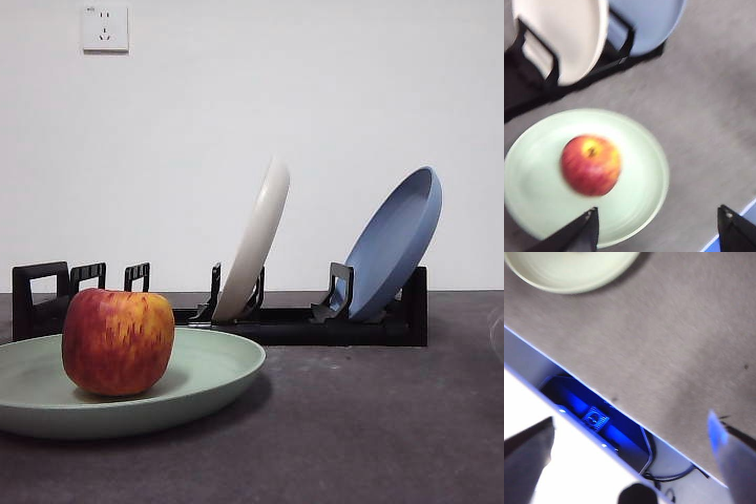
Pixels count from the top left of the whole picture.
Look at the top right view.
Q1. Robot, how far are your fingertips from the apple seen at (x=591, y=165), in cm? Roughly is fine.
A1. 23 cm

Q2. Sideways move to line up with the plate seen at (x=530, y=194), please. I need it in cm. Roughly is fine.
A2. left 16 cm

